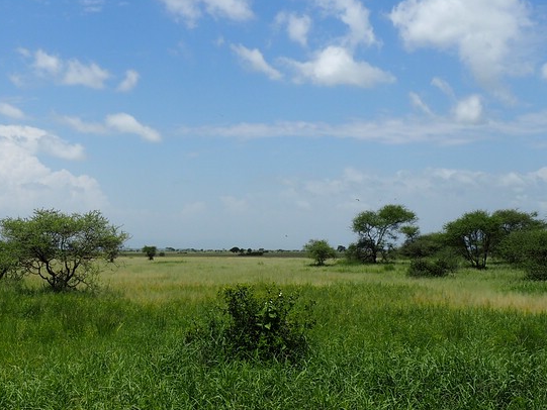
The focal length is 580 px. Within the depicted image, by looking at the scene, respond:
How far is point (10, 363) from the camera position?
27.2 ft

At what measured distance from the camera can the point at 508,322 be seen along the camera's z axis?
14130mm

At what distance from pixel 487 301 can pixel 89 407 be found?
15257mm

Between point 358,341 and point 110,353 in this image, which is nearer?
point 110,353

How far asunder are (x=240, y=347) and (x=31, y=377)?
11.1ft

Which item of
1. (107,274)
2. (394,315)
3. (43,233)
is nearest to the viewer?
(394,315)

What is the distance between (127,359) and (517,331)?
8.09 meters

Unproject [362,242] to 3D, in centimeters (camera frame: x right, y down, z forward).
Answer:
(869, 405, 6404)

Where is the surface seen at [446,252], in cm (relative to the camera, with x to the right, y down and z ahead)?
(1319, 393, 5062)

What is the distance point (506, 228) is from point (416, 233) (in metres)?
9.02

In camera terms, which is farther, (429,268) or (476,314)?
(429,268)

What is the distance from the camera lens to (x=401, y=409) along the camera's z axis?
23.4 ft

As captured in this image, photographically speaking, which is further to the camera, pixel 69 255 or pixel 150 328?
pixel 69 255

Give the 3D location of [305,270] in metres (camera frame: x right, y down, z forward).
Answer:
(2.10, 4.89, 44.57)

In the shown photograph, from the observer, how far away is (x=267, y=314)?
30.7 ft

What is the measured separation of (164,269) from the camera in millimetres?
43720

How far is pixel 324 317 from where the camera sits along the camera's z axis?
14106mm

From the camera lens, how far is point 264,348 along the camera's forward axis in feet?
30.0

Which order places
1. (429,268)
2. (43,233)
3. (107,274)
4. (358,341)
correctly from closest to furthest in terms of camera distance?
(358,341) → (43,233) → (107,274) → (429,268)

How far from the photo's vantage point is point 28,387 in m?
6.44

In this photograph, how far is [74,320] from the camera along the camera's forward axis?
1277 centimetres

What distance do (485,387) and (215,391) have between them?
3429mm

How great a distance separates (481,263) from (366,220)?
13.8 metres
